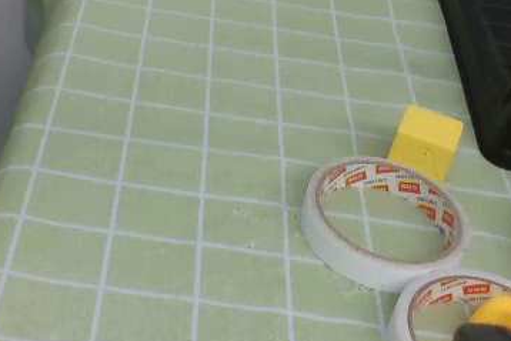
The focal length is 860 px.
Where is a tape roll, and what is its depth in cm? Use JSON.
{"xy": [373, 270], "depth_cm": 45.8}
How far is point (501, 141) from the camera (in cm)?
55.9
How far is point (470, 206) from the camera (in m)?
0.531
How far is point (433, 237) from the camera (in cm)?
50.1
